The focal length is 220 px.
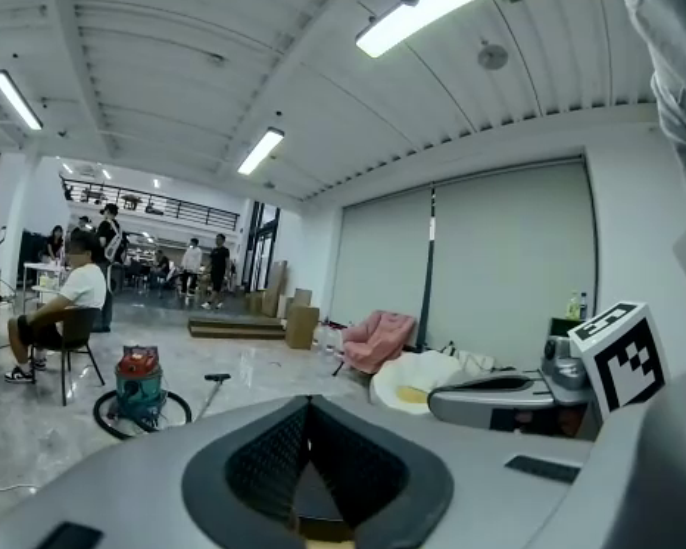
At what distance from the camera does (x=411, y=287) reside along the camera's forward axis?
284.4 cm

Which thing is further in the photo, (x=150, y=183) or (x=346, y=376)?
(x=150, y=183)

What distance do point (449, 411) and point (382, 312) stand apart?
285.9 cm

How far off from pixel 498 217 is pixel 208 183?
4292 mm

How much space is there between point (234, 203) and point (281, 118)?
4734mm

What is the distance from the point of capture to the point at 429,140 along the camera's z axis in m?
2.442

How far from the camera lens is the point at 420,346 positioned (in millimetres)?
2551

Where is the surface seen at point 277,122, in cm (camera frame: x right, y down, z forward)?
(-70.4, -179.3, 226.4)

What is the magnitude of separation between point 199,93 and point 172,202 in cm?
482.5

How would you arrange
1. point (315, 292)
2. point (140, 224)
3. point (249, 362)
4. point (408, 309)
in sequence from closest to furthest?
point (249, 362) < point (408, 309) < point (315, 292) < point (140, 224)

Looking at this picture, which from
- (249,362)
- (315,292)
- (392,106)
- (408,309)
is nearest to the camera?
(392,106)

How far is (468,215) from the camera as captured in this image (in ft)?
7.988

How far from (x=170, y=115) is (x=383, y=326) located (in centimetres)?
373.6

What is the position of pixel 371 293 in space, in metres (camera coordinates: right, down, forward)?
(0.426, 0.280, 3.295)

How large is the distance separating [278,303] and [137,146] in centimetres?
390.9

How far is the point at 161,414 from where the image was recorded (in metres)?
1.019

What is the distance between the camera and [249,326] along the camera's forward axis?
12.101 ft

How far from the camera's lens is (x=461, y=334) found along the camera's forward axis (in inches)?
89.69

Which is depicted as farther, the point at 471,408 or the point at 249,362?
the point at 249,362

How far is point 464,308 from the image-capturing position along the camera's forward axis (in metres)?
2.320

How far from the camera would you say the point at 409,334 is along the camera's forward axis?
102.17 inches

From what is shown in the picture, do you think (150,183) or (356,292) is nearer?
(356,292)

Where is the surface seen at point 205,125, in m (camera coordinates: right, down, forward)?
(-1.649, -1.928, 2.195)
